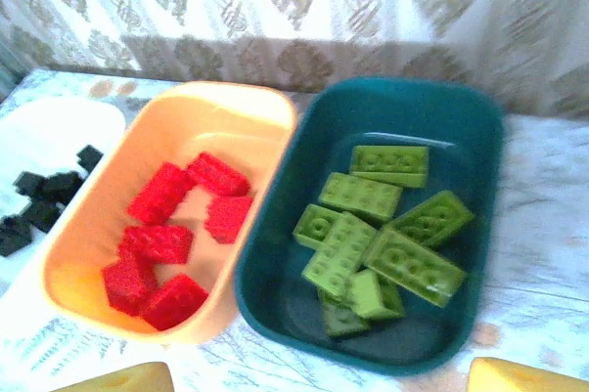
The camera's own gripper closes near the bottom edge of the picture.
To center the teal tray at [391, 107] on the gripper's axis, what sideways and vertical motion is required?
right: 2.8 inches, up: 1.2 inches
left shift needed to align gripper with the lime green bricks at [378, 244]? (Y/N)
N
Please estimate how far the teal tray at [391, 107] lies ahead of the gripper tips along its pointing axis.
approximately 11.7 inches
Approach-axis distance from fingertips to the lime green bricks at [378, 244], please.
approximately 7.3 inches
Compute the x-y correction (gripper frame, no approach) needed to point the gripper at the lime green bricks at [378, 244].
right: 1.8 inches, down: 2.2 inches
